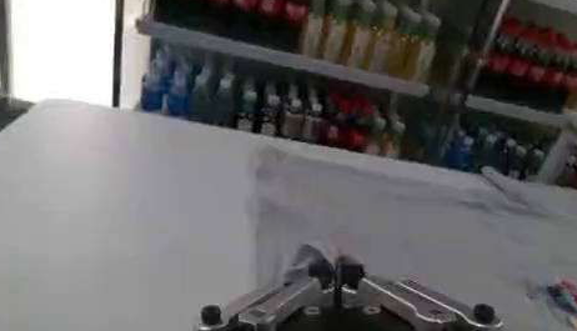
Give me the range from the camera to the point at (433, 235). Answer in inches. About 16.7 inches.
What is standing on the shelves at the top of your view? Those are bottles of drinks in various colours.
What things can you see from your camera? I can see a white surface with crumpled pale material on it, shelves of bottled drinks, a small colourful item and my gripper.
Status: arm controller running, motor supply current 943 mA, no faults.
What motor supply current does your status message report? 943 mA
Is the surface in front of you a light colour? Yes, it is.
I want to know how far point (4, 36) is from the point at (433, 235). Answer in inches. Approximately 75.1 inches.
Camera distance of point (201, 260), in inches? About 12.6 inches.
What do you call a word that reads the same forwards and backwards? A palindrome
